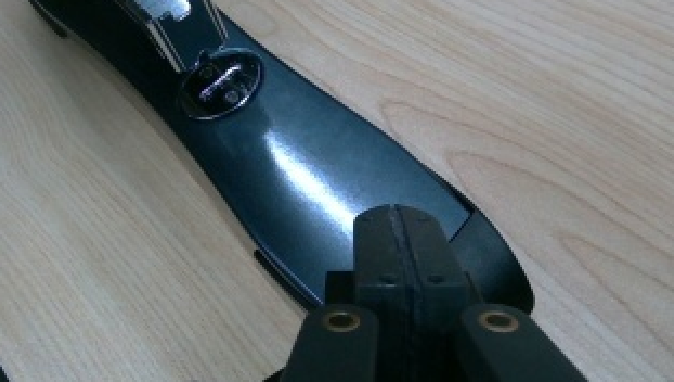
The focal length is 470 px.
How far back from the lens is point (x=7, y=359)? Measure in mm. 133 mm or so.
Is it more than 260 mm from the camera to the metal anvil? no
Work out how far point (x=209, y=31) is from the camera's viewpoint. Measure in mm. That's 132 mm.
